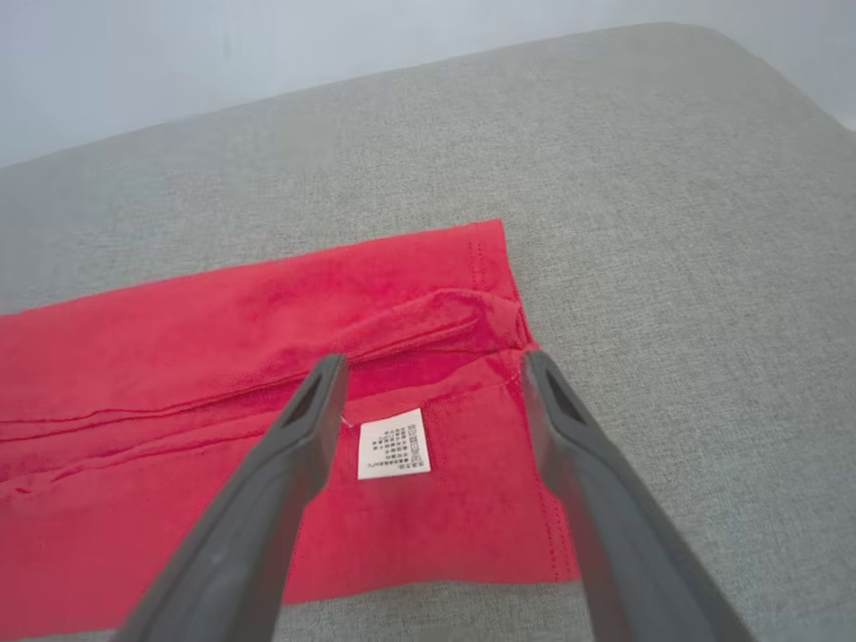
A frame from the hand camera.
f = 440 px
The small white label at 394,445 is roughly 1 in across.
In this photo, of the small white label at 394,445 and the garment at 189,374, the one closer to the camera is the small white label.
